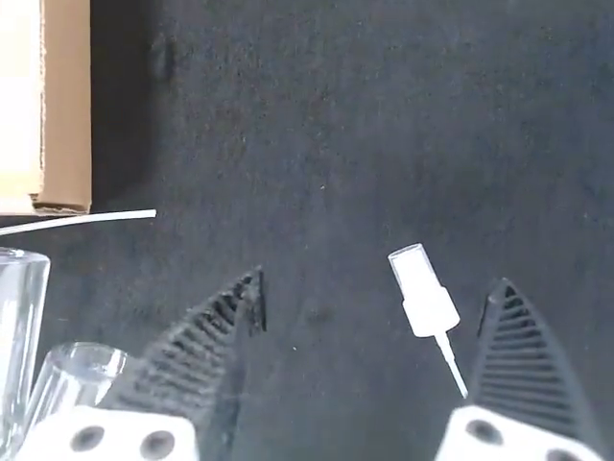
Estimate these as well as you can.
The table near (336, 115) sits 21.8 cm from the camera.
Seen from the camera, the spot at (178, 303) lies at a depth of 21.4 cm.
The spot at (246, 127) lies at roughly 21.5 cm from the camera.
Measured from the camera, the spot at (255, 216) is 21.7 cm away.
